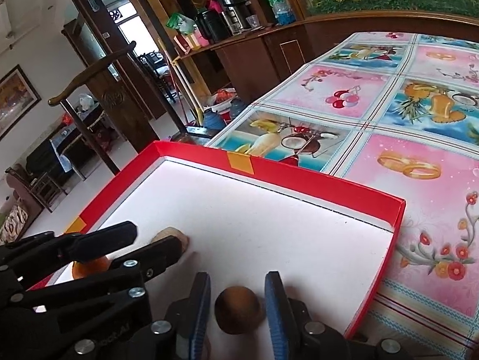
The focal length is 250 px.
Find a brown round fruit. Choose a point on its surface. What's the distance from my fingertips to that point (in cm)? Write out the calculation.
Where the fingertips would meet: pixel (237, 286), depth ~ 12.9 cm
Brown round fruit: pixel (239, 312), depth ~ 11.4 cm
Forward = object depth - fingertip depth = 11.4 - 12.9 = -1.5 cm
Right of the fingertips ~ 0.1 cm
Down from the fingertips ~ 0.9 cm
Total distance = sqrt(forward**2 + right**2 + down**2) = sqrt((-1.5)**2 + 0.1**2 + 0.9**2) = 1.8 cm
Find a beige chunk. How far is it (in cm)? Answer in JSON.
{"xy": [184, 244], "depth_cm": 17.8}
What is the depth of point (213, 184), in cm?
22.1
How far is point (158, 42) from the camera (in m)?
1.703
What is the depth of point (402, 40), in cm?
30.6
